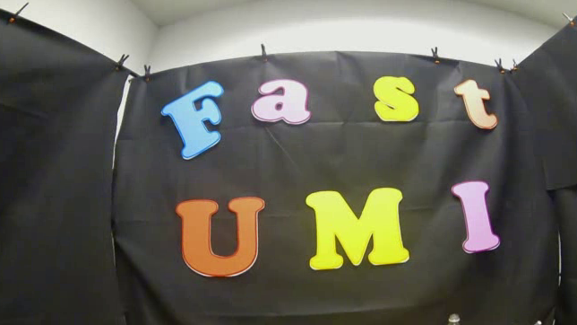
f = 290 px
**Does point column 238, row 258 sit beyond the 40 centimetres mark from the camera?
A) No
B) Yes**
B

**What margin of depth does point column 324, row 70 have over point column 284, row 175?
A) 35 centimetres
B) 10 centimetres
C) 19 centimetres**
C

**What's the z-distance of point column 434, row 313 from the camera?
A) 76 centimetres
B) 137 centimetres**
A

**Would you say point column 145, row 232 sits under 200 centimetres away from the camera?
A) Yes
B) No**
A

